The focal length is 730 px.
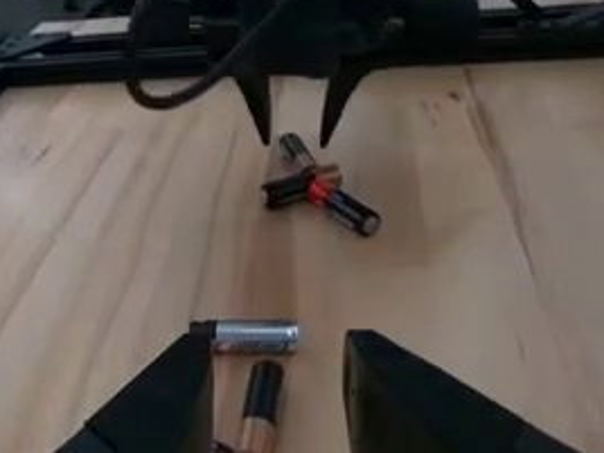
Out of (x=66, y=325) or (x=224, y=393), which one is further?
(x=66, y=325)

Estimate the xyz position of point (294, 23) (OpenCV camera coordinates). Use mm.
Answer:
(-4, -90, 327)

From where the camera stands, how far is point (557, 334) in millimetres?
331

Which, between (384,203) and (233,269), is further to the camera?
(384,203)

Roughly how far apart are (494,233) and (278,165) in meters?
0.146

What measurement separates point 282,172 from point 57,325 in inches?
7.12

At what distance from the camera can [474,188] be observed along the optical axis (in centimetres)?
43.8

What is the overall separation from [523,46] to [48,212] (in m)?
0.386

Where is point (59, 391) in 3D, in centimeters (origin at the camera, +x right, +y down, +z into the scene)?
(-10.6, 7.2, 30.9)

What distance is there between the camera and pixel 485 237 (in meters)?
0.395

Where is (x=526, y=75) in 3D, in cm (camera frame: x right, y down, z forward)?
(16.5, -11.3, 57.1)

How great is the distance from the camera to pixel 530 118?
511mm

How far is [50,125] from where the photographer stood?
1.802 feet

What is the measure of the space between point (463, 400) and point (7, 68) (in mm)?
625

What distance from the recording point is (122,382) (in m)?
0.313

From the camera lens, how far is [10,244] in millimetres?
409

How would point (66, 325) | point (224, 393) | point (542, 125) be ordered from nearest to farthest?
point (224, 393)
point (66, 325)
point (542, 125)

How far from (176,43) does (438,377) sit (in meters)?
0.592

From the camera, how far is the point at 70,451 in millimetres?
66

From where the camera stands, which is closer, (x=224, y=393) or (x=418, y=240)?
(x=224, y=393)

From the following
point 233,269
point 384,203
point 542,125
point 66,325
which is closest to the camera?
point 66,325

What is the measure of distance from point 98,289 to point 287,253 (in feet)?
0.333

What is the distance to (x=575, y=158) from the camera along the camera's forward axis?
0.460m
